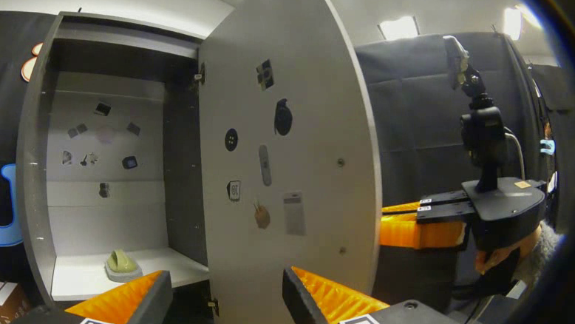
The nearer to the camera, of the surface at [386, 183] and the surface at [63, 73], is the surface at [63, 73].
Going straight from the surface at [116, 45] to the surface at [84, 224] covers 53.6 cm.
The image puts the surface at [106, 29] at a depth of 31.9 cm.
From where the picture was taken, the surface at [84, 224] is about 43.9 cm away.
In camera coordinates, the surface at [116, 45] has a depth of 34.9 cm.
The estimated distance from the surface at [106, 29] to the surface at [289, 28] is 39.6 cm.
